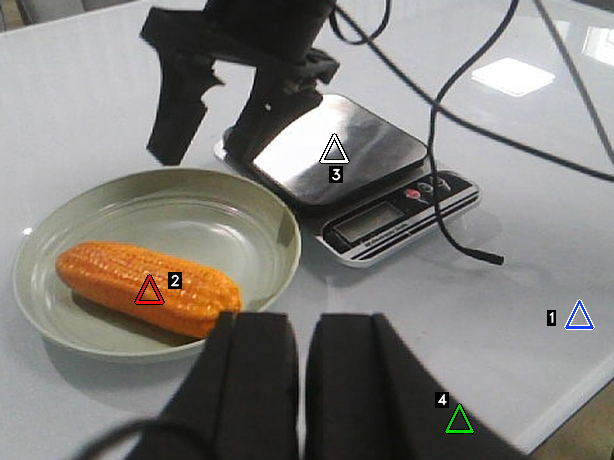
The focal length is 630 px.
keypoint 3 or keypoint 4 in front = Keypoint 4
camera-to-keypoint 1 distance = 17 inches
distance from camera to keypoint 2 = 16 inches
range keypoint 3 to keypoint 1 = 9 inches
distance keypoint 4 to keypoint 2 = 13 inches
